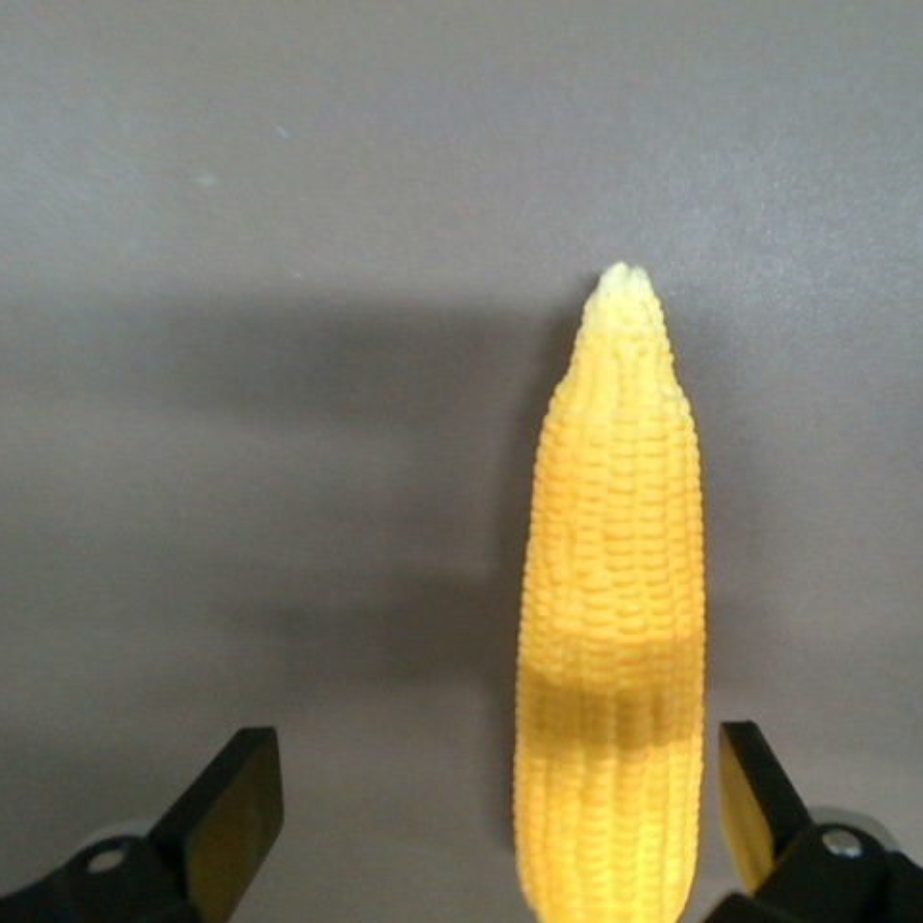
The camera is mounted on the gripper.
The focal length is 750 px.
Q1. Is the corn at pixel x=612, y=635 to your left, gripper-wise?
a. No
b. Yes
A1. a

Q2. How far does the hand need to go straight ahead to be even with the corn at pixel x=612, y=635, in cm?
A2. 0.8 cm

